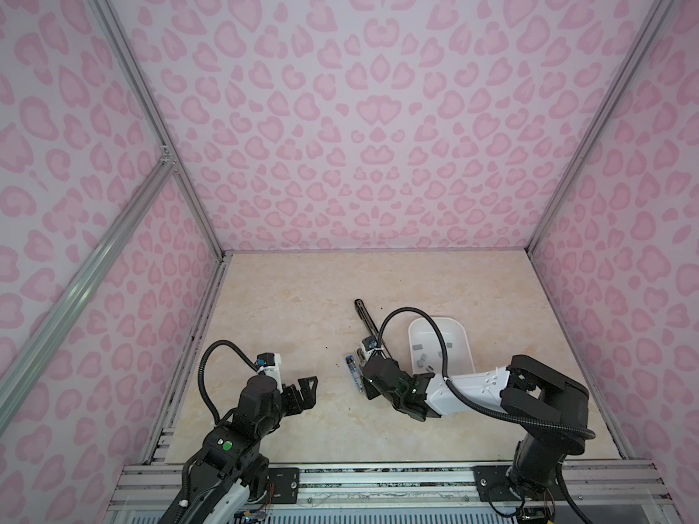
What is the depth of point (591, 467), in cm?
77.8
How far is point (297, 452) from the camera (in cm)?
80.3
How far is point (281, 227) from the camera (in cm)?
118.6
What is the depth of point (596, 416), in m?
0.849
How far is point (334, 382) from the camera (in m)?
0.914
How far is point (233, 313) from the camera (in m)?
1.064
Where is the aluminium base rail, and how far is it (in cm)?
(602, 488), 74.4 cm
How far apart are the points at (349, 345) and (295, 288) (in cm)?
29.0
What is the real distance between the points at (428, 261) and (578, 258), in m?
0.468
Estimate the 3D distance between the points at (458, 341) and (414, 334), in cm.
14.0
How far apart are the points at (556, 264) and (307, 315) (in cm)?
87.2
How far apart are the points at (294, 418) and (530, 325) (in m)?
0.758
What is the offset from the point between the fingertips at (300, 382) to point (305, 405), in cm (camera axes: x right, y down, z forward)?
2.8, 2.3, -9.1
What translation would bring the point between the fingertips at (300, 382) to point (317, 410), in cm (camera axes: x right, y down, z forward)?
3.8, 8.8, 4.6
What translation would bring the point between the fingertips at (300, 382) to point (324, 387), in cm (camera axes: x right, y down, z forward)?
5.2, 4.3, 8.9
